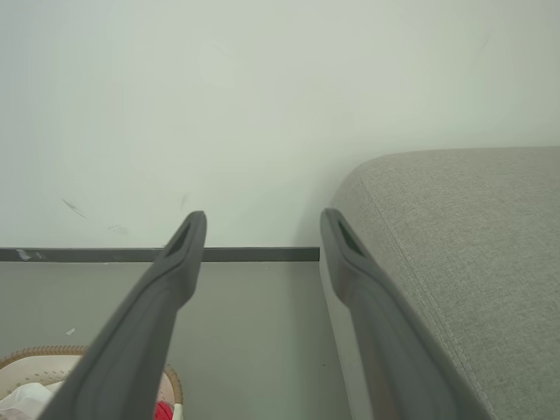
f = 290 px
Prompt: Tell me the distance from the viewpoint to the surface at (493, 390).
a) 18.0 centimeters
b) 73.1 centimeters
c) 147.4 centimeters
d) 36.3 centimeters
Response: a) 18.0 centimeters

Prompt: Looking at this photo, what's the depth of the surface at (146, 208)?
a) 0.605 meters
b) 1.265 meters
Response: a) 0.605 meters

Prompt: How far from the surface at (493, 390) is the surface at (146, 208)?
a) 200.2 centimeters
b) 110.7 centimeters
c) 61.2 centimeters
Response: c) 61.2 centimeters

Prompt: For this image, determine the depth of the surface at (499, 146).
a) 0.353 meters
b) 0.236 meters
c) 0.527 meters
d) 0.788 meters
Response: c) 0.527 meters

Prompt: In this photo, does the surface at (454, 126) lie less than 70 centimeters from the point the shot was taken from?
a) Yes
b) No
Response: a) Yes

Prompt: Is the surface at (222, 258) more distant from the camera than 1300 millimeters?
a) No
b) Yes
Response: a) No

